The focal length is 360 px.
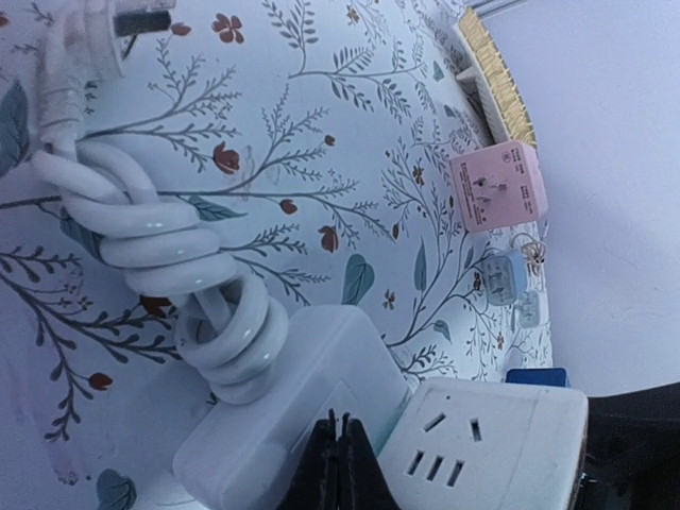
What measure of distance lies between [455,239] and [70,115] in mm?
237

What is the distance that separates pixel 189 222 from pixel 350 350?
0.060m

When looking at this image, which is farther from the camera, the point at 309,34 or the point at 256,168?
the point at 309,34

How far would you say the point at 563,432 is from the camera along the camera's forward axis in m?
0.072

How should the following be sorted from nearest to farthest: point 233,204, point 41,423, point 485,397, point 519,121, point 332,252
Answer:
1. point 41,423
2. point 485,397
3. point 233,204
4. point 332,252
5. point 519,121

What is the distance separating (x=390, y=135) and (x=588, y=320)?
523 mm

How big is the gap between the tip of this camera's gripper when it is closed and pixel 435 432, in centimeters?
2.9

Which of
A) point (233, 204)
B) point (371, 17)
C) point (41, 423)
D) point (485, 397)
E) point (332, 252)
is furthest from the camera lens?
point (371, 17)

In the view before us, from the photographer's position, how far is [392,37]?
0.766 ft

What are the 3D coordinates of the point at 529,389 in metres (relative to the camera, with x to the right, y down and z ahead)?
(0.056, 0.040, 0.090)

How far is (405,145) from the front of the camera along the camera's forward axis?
0.710ft

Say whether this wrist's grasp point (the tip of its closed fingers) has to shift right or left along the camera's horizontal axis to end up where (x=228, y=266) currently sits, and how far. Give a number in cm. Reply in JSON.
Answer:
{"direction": "left", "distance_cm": 2.6}

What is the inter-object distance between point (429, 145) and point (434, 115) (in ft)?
0.112

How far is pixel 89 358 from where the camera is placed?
3.11 inches

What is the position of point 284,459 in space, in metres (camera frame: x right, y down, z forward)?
(-0.014, 0.055, 0.084)

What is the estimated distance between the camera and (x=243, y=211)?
4.89 inches

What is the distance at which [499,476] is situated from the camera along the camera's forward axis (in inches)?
2.85

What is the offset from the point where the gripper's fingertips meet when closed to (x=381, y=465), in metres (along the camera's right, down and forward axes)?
(0.013, 0.012, 0.000)

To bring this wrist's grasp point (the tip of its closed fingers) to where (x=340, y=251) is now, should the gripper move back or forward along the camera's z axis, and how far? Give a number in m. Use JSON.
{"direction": "forward", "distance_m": 0.065}

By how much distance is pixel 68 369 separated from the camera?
7.4 centimetres

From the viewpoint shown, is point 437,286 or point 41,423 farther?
point 437,286

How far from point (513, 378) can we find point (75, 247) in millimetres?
347

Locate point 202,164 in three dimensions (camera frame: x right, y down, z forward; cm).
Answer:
(-4.5, -2.9, 11.4)

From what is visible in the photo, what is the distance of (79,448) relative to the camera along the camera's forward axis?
70 millimetres

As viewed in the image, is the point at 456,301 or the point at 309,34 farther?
the point at 456,301

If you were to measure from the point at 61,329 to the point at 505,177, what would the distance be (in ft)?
0.861

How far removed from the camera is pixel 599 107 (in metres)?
0.437
